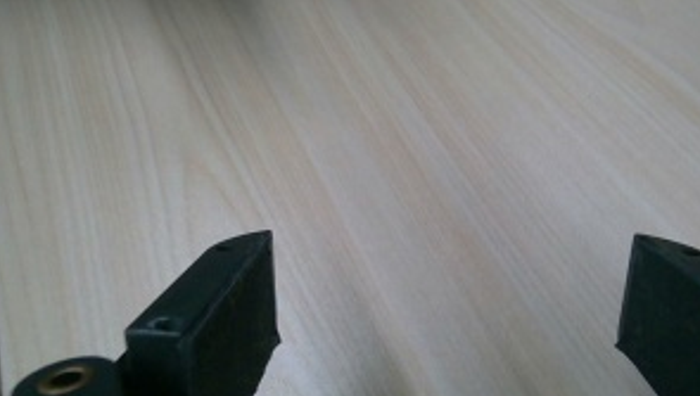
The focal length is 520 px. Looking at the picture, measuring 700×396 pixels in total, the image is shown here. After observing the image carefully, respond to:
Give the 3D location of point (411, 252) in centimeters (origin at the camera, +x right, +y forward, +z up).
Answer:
(1.8, 14.9, -1.6)

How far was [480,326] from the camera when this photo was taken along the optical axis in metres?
0.13

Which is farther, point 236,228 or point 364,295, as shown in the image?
point 236,228

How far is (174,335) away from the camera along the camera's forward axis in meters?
0.07

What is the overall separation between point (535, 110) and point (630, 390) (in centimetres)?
9.3

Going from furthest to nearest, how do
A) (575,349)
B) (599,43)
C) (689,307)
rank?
1. (599,43)
2. (575,349)
3. (689,307)

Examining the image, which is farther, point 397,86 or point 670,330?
point 397,86

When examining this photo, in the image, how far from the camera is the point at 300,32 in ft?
0.70

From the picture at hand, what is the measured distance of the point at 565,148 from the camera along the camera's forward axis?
159 millimetres

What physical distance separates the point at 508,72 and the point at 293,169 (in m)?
0.08

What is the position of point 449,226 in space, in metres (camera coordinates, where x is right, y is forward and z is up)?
(0.030, 0.152, -0.009)

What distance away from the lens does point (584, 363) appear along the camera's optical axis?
123 millimetres

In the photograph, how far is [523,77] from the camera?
179mm

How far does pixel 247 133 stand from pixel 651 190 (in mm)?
133

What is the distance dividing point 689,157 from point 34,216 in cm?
21.3

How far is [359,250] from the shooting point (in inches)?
6.03

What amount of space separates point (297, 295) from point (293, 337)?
0.01 metres

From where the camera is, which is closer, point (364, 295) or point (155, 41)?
point (364, 295)

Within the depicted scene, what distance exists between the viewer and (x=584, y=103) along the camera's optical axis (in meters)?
0.17

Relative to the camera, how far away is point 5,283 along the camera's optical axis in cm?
17.0

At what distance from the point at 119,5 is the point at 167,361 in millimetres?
221

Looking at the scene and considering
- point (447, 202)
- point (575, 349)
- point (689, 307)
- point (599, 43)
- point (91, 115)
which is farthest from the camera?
point (91, 115)

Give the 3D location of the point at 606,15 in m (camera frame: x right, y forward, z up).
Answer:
(0.096, 0.187, 0.068)
